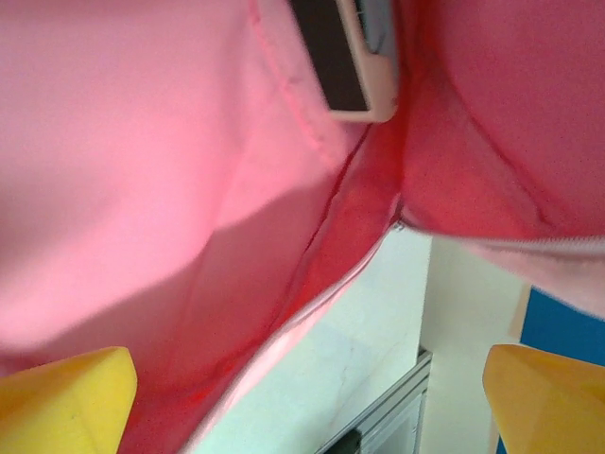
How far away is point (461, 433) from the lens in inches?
24.65

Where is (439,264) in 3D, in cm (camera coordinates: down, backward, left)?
(6.0, -59.3, -21.8)

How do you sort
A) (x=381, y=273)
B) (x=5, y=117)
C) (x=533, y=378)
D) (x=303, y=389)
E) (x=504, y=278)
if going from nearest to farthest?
1. (x=533, y=378)
2. (x=5, y=117)
3. (x=303, y=389)
4. (x=381, y=273)
5. (x=504, y=278)

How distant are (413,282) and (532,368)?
0.46 metres

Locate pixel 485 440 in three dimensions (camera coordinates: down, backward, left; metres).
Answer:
(0.347, -0.598, -0.297)

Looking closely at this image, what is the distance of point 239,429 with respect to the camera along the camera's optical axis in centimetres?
32.5

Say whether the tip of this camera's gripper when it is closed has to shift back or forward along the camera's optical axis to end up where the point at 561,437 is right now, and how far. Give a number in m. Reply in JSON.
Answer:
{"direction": "back", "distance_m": 0.026}

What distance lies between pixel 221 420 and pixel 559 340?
0.46 meters

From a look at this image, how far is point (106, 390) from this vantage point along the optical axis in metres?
0.08

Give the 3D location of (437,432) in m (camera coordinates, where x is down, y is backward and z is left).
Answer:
(0.369, -0.659, -0.240)

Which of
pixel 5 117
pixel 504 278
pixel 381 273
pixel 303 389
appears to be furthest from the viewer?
pixel 504 278

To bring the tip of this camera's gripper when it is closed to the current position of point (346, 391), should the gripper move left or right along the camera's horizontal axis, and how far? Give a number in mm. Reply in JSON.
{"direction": "right", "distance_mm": 51}

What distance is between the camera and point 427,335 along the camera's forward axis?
2.077 feet

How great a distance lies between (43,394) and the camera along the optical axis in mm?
71

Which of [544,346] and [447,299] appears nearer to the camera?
[544,346]

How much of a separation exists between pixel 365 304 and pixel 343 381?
0.315ft

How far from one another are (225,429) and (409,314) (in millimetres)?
315

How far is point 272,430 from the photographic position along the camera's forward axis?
36.1 centimetres

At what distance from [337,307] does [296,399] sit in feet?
0.33

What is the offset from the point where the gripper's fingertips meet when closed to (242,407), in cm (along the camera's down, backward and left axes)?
(12.2, -22.9, 5.4)

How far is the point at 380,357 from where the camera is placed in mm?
497

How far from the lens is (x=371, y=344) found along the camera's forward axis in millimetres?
472

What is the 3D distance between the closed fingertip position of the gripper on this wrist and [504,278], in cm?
52.4

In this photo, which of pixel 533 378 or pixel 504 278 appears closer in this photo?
pixel 533 378

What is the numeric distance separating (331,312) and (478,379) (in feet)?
1.16

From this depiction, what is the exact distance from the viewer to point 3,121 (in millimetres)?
157

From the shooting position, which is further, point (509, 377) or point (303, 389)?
point (303, 389)
